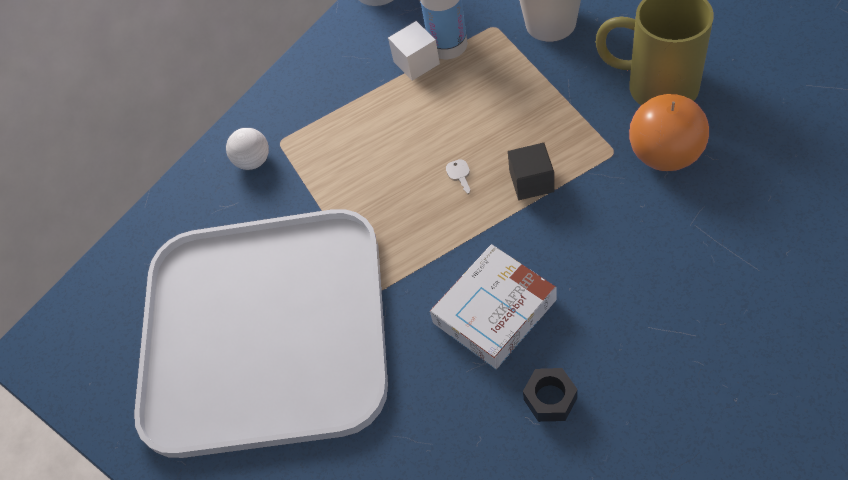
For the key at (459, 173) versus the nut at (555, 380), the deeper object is the key.
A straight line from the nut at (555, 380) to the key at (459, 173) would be 9.4 in long.
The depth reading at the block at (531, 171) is 31.7 in.
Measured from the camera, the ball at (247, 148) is 34.1 in away.
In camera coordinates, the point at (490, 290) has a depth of 29.9 in.
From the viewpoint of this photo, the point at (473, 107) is 35.5 in away.
